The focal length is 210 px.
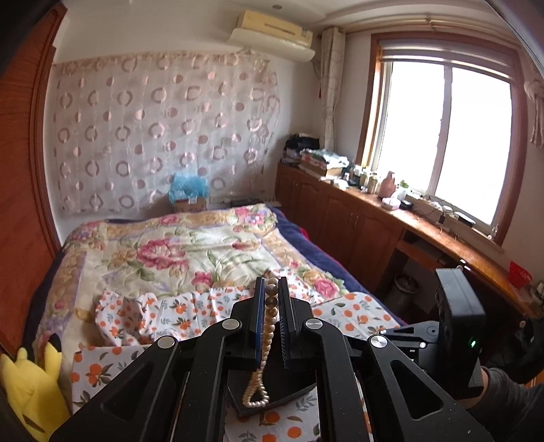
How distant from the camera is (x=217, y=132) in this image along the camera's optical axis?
1761 millimetres

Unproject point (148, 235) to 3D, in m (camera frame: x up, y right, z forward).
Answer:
(-0.020, -0.718, 1.067)

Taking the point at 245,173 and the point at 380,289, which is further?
the point at 245,173

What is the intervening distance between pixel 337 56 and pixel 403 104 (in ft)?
2.721

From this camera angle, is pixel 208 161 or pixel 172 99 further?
pixel 208 161

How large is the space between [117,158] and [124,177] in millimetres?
195

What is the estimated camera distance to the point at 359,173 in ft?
5.680

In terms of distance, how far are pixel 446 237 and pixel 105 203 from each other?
108.51 inches

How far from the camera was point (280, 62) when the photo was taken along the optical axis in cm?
163.8

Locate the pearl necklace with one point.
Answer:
(267, 344)

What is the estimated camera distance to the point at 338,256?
167.9 cm

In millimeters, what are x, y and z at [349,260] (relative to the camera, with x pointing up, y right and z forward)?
(-231, 620, 1576)

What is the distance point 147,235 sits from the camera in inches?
41.97

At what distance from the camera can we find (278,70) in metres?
1.681

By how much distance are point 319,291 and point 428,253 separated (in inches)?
31.80

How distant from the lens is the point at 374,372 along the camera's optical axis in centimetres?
5.3

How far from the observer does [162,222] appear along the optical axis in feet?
3.884

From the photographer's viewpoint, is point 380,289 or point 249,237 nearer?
point 249,237
